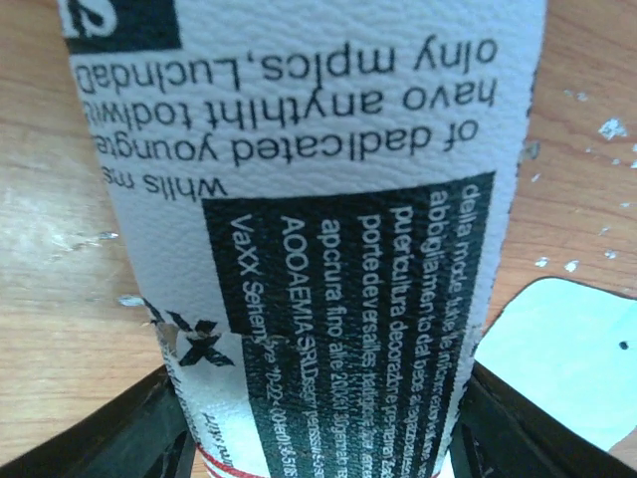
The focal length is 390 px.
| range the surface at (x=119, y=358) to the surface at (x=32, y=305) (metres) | 0.025 |
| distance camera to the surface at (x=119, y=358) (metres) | 0.100 |
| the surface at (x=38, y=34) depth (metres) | 0.061 |
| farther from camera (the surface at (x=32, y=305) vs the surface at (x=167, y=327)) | surface at (x=32, y=305) |
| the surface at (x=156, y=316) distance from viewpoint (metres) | 0.064 |
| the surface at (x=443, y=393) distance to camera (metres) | 0.074 |
